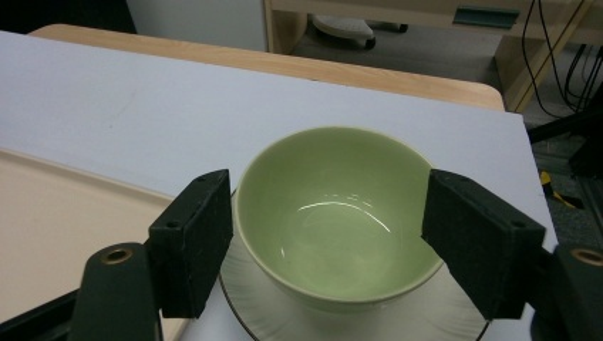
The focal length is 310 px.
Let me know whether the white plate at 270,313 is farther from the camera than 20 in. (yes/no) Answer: no
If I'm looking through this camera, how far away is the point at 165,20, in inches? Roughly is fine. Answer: 58 in
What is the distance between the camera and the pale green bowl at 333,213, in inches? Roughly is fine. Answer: 9 in
